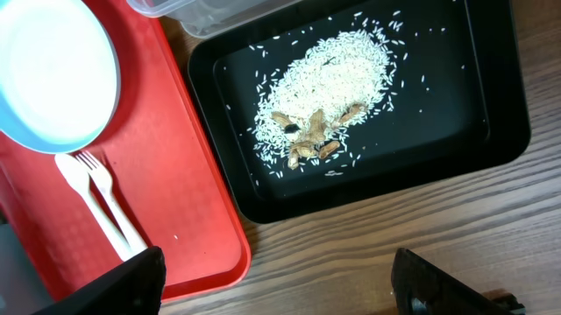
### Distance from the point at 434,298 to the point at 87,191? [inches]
15.2 inches

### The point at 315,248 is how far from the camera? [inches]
13.1 inches

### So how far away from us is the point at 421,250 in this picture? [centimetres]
31.5 centimetres

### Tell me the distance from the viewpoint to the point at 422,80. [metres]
0.273 metres

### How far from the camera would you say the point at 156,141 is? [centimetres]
32.6 centimetres

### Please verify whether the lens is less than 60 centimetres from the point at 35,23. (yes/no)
Yes

